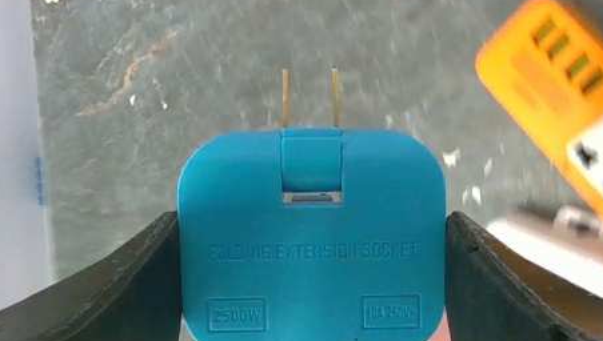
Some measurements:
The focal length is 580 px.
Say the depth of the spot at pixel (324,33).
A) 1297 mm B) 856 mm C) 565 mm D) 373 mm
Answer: D)
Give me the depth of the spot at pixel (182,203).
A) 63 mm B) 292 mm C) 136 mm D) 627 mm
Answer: C)
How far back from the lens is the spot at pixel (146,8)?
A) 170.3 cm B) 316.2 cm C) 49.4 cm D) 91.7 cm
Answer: C)
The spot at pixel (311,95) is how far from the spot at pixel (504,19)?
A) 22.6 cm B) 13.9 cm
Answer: B)
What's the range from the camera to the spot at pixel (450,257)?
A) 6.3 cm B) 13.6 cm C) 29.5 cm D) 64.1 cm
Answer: B)
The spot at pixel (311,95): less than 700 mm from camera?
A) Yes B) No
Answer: A)
